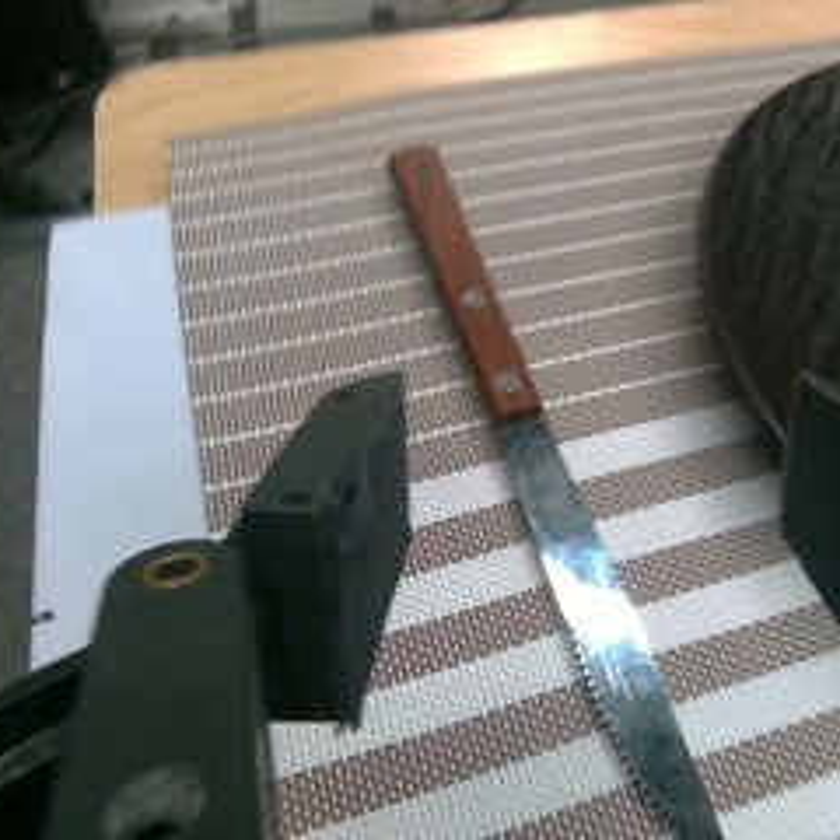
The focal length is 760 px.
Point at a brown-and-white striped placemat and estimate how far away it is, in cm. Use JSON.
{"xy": [477, 757], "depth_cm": 15.7}
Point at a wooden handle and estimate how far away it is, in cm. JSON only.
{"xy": [435, 218], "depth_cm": 21.8}
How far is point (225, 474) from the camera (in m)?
0.187
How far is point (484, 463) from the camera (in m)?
0.192
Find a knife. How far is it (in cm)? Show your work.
Position in the image: (600, 617)
Edges: (523, 507), (575, 486)
Apparent span = sqrt((575 - 523)^2 + (507 - 486)^2) = 56 px
Actual span: about 1.4 cm
Depth = focal length * actual span / apparent span = 760 * 1.4 / 56 = 19.0 cm
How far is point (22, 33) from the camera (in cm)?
107.8
